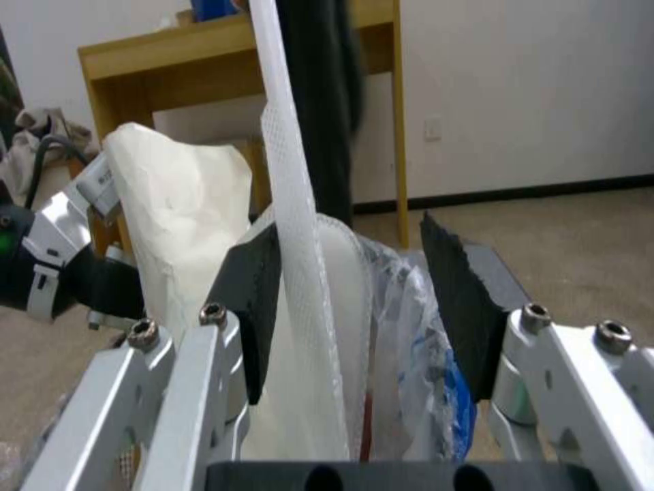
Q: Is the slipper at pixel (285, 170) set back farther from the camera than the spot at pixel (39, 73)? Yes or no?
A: no
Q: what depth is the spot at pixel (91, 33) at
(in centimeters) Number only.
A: 175.1
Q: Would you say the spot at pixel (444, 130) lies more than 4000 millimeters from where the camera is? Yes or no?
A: no
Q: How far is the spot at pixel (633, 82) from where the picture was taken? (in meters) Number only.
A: 1.600
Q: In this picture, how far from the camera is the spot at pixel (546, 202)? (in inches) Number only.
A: 66.6
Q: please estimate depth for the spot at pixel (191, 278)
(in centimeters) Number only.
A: 19.2
